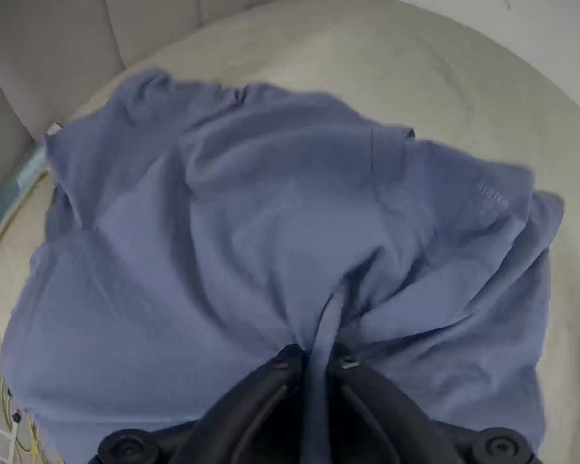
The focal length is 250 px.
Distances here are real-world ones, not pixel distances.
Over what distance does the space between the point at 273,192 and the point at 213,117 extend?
3.77 inches

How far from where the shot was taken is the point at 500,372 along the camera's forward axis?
0.109 metres

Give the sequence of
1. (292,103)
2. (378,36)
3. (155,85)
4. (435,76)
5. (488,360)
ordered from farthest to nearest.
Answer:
(378,36) → (435,76) → (155,85) → (292,103) → (488,360)

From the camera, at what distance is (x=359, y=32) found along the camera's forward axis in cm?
30.6

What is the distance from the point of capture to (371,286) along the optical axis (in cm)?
12.8

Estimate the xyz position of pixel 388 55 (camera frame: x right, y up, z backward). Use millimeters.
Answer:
(122, 235, -267)

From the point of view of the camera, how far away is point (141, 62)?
10.59 inches

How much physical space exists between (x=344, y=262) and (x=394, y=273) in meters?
0.029

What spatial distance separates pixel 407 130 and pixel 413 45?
0.273m

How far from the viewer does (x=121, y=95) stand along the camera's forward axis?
205mm

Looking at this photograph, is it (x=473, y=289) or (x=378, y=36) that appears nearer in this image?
(x=473, y=289)

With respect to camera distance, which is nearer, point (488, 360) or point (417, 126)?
point (488, 360)

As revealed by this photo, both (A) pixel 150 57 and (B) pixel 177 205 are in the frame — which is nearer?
(B) pixel 177 205

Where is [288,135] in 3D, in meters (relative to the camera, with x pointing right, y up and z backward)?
(-0.002, 0.064, -0.161)

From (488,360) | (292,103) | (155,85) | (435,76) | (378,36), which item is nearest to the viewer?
(488,360)

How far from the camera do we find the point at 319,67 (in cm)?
23.7

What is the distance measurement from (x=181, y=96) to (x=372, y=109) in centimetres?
17.5

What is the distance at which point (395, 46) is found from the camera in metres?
0.290

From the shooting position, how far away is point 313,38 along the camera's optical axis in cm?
28.1

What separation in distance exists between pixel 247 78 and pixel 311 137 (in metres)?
0.125

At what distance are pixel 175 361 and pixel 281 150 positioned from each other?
0.140 meters

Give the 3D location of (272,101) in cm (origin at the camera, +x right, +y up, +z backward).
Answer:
(-1.6, 10.6, -19.1)

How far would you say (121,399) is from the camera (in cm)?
10.8
